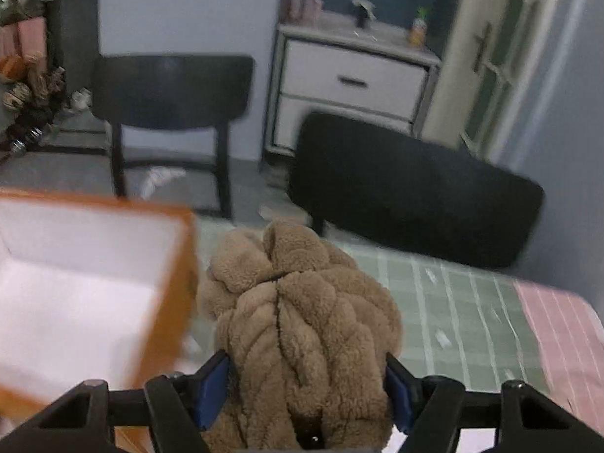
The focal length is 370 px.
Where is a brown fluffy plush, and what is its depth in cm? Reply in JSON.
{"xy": [307, 330], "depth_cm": 12.6}
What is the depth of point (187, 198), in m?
1.739
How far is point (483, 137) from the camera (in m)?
1.276
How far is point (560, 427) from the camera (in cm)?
6.5
